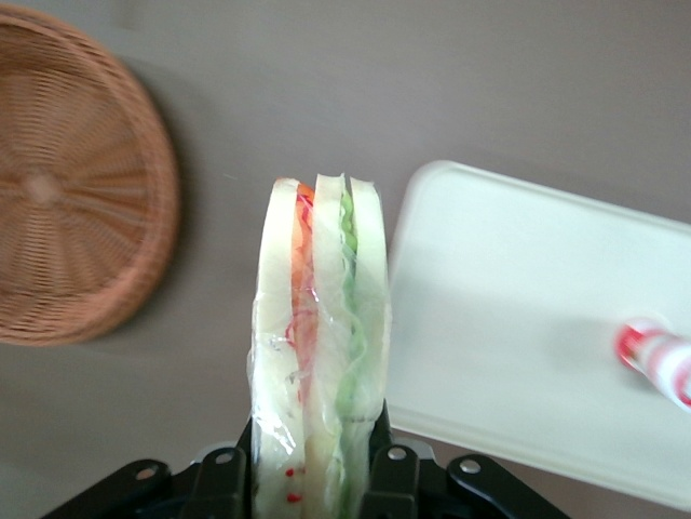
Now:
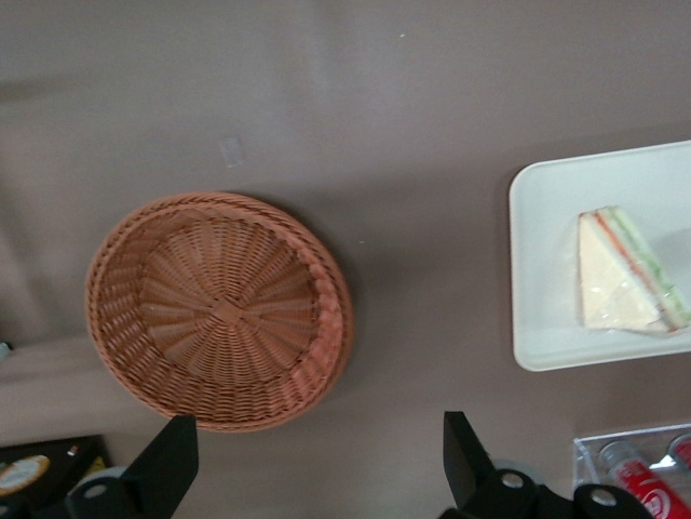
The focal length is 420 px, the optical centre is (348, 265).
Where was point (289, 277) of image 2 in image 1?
[130, 179]
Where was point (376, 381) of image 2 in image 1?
[187, 352]
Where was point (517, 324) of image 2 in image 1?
hidden
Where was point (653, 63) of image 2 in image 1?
[619, 110]
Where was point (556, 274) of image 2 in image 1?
[436, 310]
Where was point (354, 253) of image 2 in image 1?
[218, 185]
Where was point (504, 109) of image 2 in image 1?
[442, 91]
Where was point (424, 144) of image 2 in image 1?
[341, 92]
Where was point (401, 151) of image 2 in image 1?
[311, 89]
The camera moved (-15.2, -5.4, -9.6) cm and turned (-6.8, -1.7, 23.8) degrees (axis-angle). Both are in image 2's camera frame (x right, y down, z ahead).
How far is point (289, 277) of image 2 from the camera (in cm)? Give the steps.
Match in image 1: (130, 179)
Lens distortion: small
With the camera's turn undone = (130, 179) rotated by (6.8, 1.7, -23.8) degrees = (115, 223)
Parallax in x = 115 − 289 = -174 px
Pixels from centre = 115 − 348 = -233 px
Depth = (focal length × move right − pixels from centre × move ahead) ÷ parallax = (420 × (-15.2) − (-233) × (-9.6)) ÷ (-174) = (-6384 − 2236.8) ÷ (-174) = -8620.8 ÷ (-174) = 49.5 cm
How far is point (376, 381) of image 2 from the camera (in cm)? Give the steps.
Match in image 1: (187, 352)
Lens distortion: small
With the camera's turn undone = (187, 352) rotated by (6.8, 1.7, -23.8) degrees = (242, 355)
Parallax in x = 242 − 376 = -134 px
Pixels from centre = 242 − 348 = -106 px
Depth = (focal length × move right − pixels from centre × move ahead) ÷ parallax = (420 × (-15.2) − (-106) × (-9.6)) ÷ (-134) = (-6384 − 1017.6) ÷ (-134) = -7401.6 ÷ (-134) = 55.2 cm
